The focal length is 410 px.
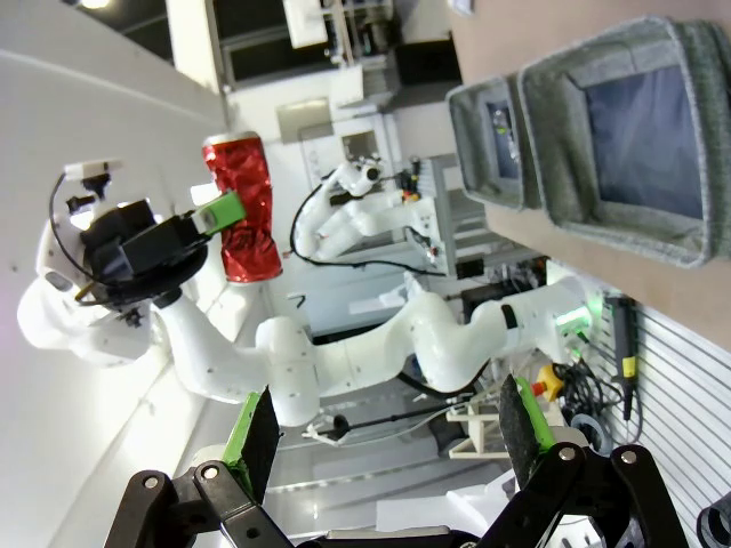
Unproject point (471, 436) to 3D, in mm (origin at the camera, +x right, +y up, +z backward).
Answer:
(680, -969, -2490)

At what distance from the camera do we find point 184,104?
380.7 centimetres

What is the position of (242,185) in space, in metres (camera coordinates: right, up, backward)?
(-0.099, 0.081, -0.326)

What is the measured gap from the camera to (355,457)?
4.207 metres

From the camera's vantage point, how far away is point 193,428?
2.698 m

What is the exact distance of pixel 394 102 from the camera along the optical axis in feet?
8.546

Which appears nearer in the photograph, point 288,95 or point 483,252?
point 483,252

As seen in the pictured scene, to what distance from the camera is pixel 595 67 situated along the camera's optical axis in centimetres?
41.0

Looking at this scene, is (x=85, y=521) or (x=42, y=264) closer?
(x=42, y=264)

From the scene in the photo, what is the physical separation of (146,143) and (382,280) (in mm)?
2164

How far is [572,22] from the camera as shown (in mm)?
434

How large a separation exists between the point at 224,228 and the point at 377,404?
4.519 m

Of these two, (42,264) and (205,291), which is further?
(205,291)

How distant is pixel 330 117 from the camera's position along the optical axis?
18.317 feet

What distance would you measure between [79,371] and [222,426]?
168.4cm

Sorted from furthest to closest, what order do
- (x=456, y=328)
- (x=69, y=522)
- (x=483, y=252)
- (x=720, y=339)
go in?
1. (x=483, y=252)
2. (x=69, y=522)
3. (x=456, y=328)
4. (x=720, y=339)

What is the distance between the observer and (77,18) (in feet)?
5.832

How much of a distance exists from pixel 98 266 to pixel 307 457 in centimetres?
433.0

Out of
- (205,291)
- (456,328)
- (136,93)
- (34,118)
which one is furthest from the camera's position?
(205,291)

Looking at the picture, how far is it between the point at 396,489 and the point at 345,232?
2868 mm

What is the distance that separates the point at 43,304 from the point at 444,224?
1960 mm

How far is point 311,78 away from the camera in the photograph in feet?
17.886

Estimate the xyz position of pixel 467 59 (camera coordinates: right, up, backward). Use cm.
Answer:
(23.4, 50.7, -83.2)
